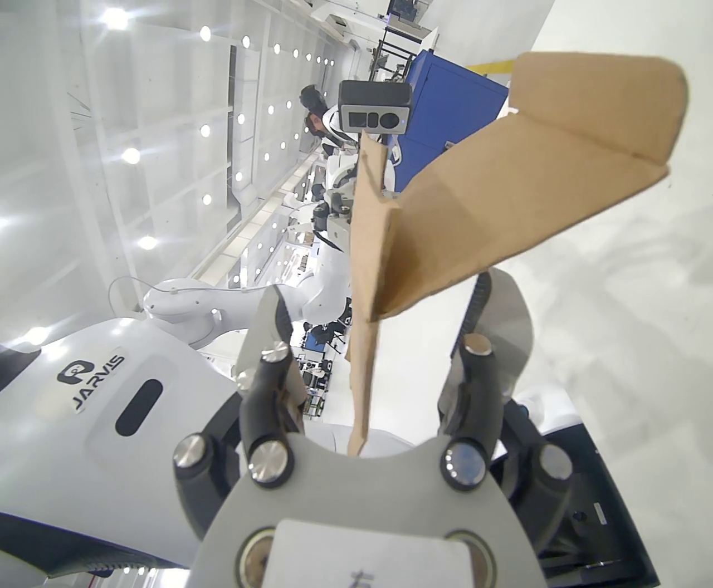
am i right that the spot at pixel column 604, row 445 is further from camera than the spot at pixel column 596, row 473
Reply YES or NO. NO
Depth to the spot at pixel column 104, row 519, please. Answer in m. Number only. 0.218
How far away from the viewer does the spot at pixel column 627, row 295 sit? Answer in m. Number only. 0.237
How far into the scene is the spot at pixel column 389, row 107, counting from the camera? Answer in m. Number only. 0.231
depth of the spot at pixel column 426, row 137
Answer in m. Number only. 1.185
